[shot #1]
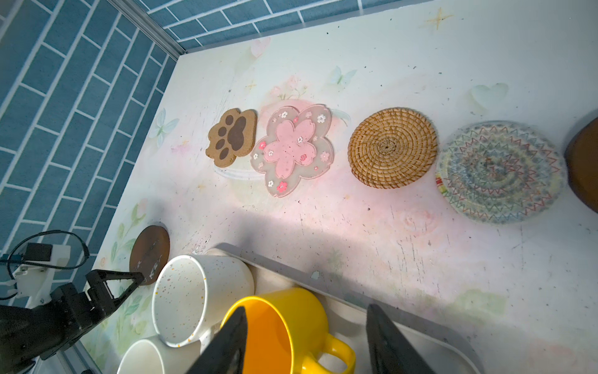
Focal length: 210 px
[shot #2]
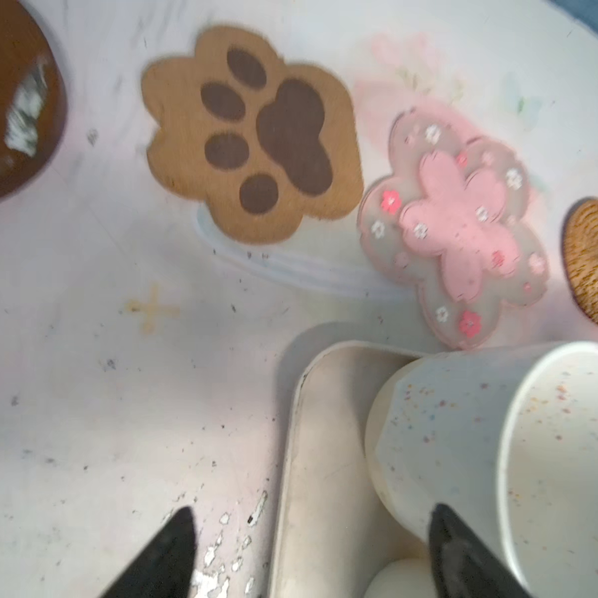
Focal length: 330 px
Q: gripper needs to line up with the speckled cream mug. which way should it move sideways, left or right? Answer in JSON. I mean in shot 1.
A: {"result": "left"}
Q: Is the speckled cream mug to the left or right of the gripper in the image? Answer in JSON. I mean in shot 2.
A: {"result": "right"}
